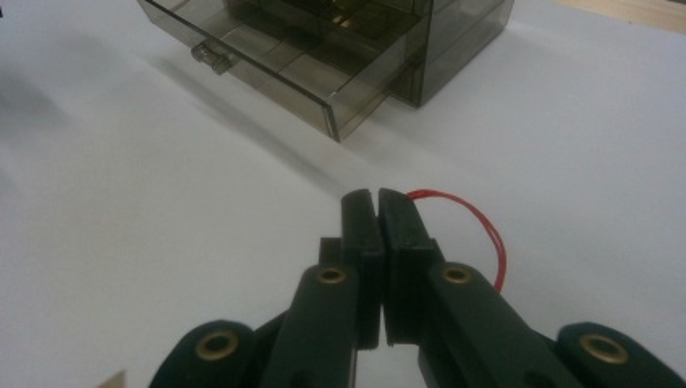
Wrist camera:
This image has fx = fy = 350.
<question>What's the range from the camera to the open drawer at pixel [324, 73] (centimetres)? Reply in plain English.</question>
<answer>The depth is 29.2 cm.</answer>
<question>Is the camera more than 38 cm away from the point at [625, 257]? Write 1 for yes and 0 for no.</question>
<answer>0</answer>
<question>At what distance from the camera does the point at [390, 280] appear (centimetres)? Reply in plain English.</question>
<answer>7.8 cm from the camera.</answer>
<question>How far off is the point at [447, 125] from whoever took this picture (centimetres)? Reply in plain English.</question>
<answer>Its depth is about 24.9 cm.</answer>
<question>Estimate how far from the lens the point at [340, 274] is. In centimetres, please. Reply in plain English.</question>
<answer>7.2 cm, roughly.</answer>
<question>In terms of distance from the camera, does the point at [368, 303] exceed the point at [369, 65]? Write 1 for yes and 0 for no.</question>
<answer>0</answer>
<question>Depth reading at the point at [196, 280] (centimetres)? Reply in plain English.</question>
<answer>20.0 cm.</answer>
